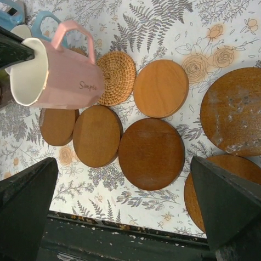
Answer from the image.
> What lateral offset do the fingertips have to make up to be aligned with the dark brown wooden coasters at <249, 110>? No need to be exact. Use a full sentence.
The left-right offset of the dark brown wooden coasters at <249, 110> with respect to the end effector is 6 in to the right.
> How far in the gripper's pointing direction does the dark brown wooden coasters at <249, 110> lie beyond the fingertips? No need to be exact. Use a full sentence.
The remaining forward travel before the fingers are even with the dark brown wooden coasters at <249, 110> is 5 in.
